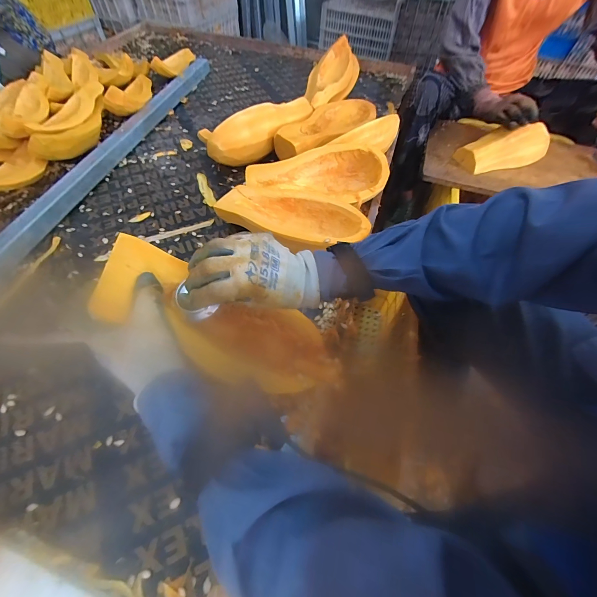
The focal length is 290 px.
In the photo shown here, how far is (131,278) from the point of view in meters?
0.312

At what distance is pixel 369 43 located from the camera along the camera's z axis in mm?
1862

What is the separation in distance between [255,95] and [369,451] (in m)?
1.204

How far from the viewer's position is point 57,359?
0.461 metres

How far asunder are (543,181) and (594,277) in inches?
30.43

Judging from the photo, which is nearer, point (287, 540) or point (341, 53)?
point (287, 540)

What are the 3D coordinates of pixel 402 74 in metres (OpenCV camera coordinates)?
(0.423, -0.907, 1.163)

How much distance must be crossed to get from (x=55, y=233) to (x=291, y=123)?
0.617 metres

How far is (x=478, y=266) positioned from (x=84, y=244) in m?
0.725

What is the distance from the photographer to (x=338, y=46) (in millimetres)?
936

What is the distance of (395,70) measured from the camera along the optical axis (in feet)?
3.763

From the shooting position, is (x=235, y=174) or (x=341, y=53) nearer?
(x=235, y=174)

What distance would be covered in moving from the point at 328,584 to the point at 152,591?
0.924 feet

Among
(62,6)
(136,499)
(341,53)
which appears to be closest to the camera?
(136,499)

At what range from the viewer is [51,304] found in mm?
517

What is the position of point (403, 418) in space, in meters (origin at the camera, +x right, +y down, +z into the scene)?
(0.266, 0.304, 0.727)

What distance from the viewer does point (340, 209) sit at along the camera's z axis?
571 mm

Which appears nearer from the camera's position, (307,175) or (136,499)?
(136,499)

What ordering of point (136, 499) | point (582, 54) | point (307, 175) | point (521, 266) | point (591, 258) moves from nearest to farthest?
point (591, 258) → point (521, 266) → point (136, 499) → point (307, 175) → point (582, 54)

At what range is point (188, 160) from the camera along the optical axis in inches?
31.21

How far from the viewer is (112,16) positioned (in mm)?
1689

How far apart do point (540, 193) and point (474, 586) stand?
331 mm

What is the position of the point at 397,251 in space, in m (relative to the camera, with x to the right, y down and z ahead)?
(0.107, -0.051, 0.311)
